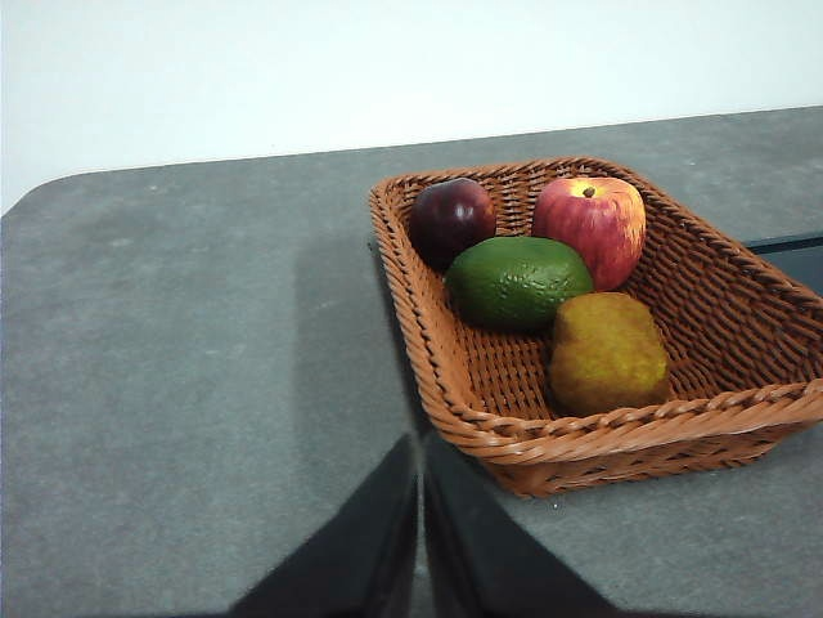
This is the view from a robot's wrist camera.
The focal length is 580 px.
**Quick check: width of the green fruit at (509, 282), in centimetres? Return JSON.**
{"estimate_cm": 5}

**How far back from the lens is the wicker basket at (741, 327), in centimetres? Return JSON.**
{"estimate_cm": 30}

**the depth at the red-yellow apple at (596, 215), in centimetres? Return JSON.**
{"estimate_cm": 35}

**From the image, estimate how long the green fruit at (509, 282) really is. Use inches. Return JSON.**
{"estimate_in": 3}

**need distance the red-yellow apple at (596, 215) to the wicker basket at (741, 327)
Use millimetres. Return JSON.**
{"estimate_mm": 99}

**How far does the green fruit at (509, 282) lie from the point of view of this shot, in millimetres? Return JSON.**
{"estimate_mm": 318}

